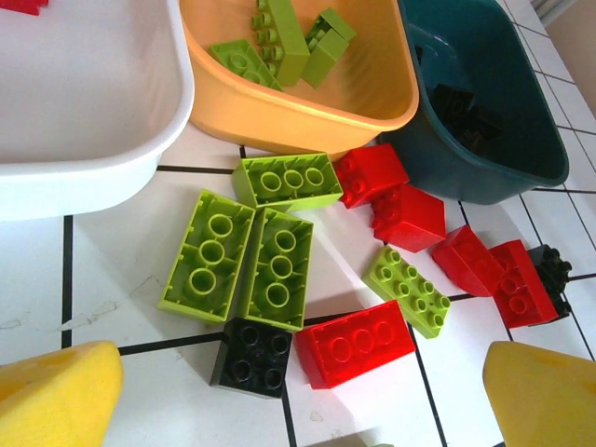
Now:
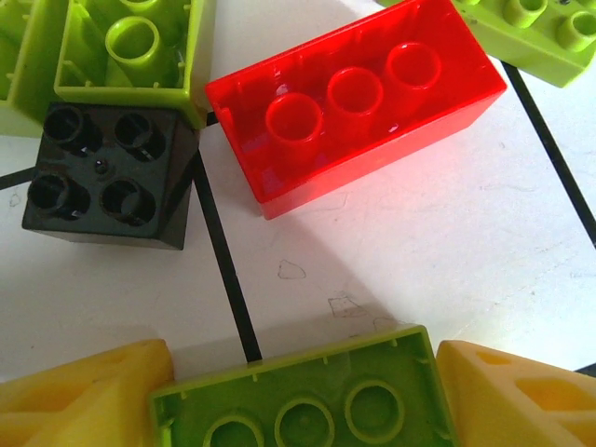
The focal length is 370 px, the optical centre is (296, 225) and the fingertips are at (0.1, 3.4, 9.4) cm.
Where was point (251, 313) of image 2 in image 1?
[296, 437]
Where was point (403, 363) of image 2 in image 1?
out of view
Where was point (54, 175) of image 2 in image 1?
[245, 362]
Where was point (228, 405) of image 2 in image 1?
out of view
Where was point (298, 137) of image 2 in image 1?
[342, 359]
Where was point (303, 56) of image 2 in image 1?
[346, 320]
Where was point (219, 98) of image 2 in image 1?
[315, 335]
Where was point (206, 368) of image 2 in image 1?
out of view
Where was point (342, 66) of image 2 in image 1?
[359, 327]
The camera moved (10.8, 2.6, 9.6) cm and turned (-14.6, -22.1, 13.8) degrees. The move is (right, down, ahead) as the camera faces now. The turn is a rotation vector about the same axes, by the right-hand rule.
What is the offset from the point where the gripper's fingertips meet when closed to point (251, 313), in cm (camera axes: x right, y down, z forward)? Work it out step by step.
In image 1: (296, 437)
Lens distortion: small
Corrected for the turn = (296, 437) rotated by (14.6, 22.1, -13.8) degrees = (479, 317)
Shift in x = 479 − 251 = 228 px
Pixels from centre = 479 − 296 = 183 px
Depth = (focal length × move right − pixels from centre × move ahead) ÷ shift = (370 × 10.8 − 183 × 9.6) ÷ 228 = (3996 − 1756.8) ÷ 228 = 2239.2 ÷ 228 = 9.8 cm
Right of the camera = (x − centre x) × depth ÷ focal length = (251 − 296) × 9.8 ÷ 370 = -1.2 cm
Down from the camera = (y − centre y) × depth ÷ focal length = (313 − 225) × 9.8 ÷ 370 = 2.3 cm
Offset = (right, down, depth) − fingertips = (-1.2, 2.3, 9.8) − (0.1, 3.4, 9.4) = (-1.3, -1.1, 0.4) cm
Would the fingertips close on that exact spot? maybe
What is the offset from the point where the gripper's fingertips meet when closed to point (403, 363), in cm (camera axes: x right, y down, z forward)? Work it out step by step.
In image 1: out of view, so can't triangulate
Depth ≈ 8.5 cm
Right of the camera = (x − centre x) × depth ÷ focal length = (403 − 296) × 8.5 ÷ 370 = 2.5 cm
Down from the camera = (y − centre y) × depth ÷ focal length = (363 − 225) × 8.5 ÷ 370 = 3.2 cm
Offset = (right, down, depth) − fingertips = (2.5, 3.2, 8.5) − (0.1, 3.4, 9.4) = (2.4, -0.2, -0.9) cm
Would the fingertips close on that exact spot? maybe
